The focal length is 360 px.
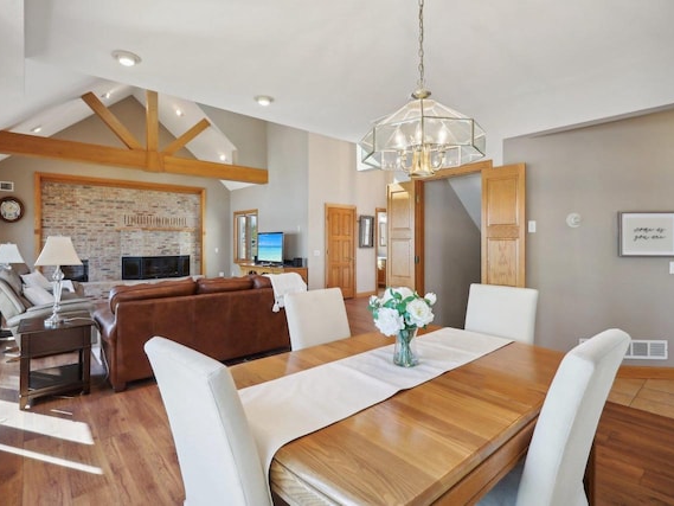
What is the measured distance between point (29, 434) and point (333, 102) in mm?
3205

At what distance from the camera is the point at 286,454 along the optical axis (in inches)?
38.2

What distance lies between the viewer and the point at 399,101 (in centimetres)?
302

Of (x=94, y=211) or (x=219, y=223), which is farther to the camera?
(x=219, y=223)

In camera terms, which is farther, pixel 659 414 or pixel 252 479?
pixel 659 414

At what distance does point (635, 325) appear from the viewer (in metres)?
3.39

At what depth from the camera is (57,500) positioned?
1729 millimetres

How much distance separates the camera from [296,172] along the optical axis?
7574 mm

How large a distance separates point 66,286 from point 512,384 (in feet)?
22.0

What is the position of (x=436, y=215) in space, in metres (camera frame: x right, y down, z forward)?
(1.30, -0.50, 4.81)

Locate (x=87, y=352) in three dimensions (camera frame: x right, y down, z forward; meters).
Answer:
(-2.02, 0.80, 2.89)

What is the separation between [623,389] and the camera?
123 inches

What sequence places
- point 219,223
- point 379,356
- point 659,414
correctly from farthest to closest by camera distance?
point 219,223, point 659,414, point 379,356

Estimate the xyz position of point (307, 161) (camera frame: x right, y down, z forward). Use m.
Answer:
(-0.61, -1.84, 7.33)

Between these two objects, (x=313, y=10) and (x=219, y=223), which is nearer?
(x=313, y=10)

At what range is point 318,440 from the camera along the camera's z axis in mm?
1027

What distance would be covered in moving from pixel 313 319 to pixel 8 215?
7.85 m

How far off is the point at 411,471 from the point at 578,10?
227cm

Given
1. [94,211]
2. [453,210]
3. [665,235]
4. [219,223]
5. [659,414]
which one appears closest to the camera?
[659,414]

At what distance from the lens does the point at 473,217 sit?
5325mm

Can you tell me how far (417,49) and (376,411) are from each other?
2.09 meters

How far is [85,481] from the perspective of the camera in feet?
6.14

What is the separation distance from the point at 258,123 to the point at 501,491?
27.0 feet
